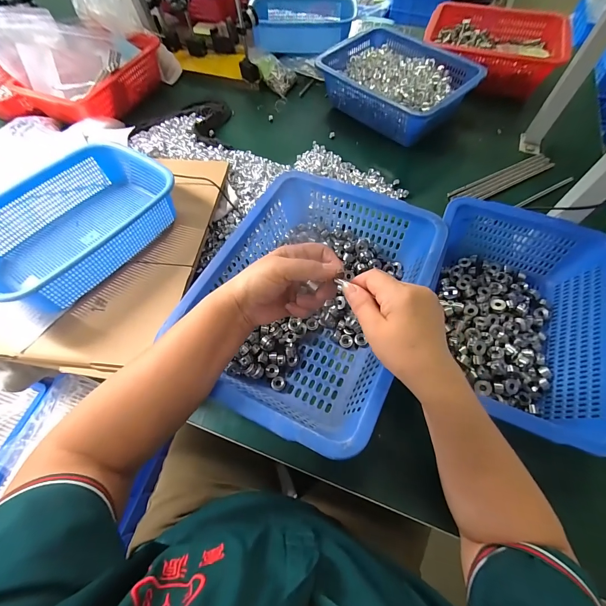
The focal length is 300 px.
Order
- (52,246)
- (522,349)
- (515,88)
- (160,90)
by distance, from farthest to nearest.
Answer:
(160,90), (515,88), (52,246), (522,349)

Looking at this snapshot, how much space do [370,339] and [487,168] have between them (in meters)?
0.591

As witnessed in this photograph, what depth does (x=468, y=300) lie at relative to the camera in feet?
1.491

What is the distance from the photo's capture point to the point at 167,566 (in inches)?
8.51

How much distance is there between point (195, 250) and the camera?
1.585ft

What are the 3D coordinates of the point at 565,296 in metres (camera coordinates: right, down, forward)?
(0.393, -0.009, 0.450)

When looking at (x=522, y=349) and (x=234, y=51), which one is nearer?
(x=522, y=349)

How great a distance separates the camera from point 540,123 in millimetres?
627

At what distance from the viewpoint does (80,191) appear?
0.514m

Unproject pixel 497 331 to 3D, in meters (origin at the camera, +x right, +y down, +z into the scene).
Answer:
(0.275, 0.040, 0.424)

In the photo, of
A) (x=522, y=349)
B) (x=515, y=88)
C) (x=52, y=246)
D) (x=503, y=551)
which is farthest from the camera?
(x=515, y=88)

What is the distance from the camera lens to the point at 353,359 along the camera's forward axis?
0.444 metres

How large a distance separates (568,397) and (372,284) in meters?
0.306

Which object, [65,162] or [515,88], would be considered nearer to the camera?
[65,162]

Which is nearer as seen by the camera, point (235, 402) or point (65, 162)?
point (235, 402)

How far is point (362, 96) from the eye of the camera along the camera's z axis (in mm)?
645

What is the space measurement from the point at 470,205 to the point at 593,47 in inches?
14.77

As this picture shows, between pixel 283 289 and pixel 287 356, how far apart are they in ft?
0.548

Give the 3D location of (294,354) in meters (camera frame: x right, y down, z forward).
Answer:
(-0.012, 0.075, 0.444)

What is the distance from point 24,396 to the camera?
0.767m

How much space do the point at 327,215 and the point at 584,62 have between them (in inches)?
21.05

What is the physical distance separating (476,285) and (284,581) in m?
0.450

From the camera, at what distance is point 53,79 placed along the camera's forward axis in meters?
0.639
